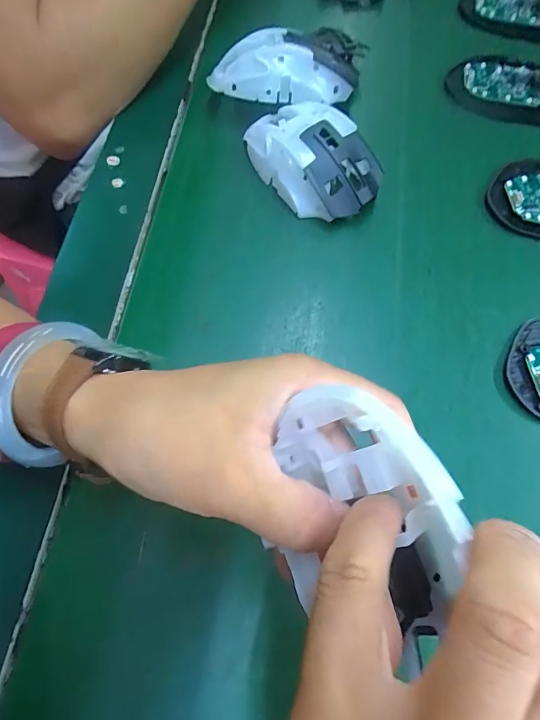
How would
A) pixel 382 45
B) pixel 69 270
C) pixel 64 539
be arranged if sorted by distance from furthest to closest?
pixel 382 45 > pixel 69 270 > pixel 64 539

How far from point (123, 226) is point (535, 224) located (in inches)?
11.69

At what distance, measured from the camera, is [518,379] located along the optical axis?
0.881 feet

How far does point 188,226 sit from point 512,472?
27.3 cm

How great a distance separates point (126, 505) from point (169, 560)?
40 millimetres

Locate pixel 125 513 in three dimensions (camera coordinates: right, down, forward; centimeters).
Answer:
(-8.3, 8.8, 24.6)

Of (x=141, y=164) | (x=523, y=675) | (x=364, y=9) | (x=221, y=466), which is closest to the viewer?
(x=523, y=675)

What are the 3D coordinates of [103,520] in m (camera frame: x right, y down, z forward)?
(-0.095, 0.091, 0.245)

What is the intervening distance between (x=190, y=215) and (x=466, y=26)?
32.7cm

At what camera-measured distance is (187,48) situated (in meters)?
0.372

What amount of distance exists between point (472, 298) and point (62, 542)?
0.299m

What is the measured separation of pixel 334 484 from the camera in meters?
0.150

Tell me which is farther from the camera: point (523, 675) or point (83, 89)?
point (83, 89)

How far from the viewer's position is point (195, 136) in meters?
0.361

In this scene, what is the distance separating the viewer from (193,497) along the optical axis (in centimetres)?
14.0

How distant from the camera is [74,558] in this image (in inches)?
9.41

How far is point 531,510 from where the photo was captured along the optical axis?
0.804 ft

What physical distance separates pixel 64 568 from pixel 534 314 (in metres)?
0.328

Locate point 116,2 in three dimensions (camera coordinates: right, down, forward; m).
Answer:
(-0.113, -0.263, 0.320)

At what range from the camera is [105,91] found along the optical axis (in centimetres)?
32.3

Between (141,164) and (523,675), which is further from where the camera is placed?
(141,164)

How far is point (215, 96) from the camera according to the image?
36.5 centimetres

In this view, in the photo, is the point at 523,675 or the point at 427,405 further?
the point at 427,405
